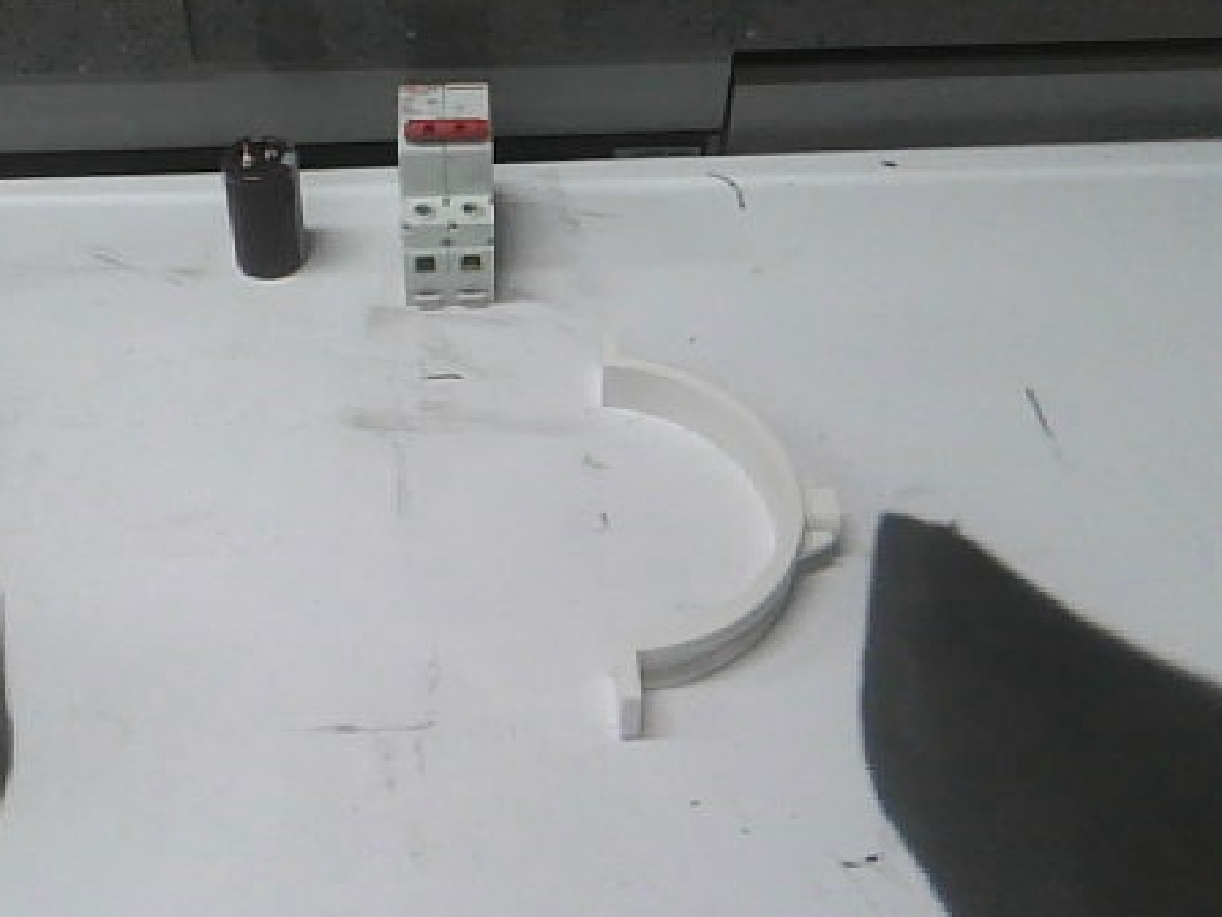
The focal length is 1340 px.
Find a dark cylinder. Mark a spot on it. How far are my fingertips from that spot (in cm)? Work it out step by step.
Where the fingertips would meet: pixel (453, 653), depth ≈ 11.7 cm
Dark cylinder: pixel (260, 167), depth ≈ 51.1 cm
Forward = object depth - fingertip depth = 51.1 - 11.7 = 39.4 cm
Right of the fingertips ≈ -6.3 cm
Down from the fingertips ≈ -7.7 cm
Straight-line distance = √(forward² + right² + down²) = √(39.4² + (-6.3)² + (-7.7)²) = 40.6 cm
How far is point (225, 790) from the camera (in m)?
0.375
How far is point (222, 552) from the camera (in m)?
0.438
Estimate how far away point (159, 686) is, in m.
0.401
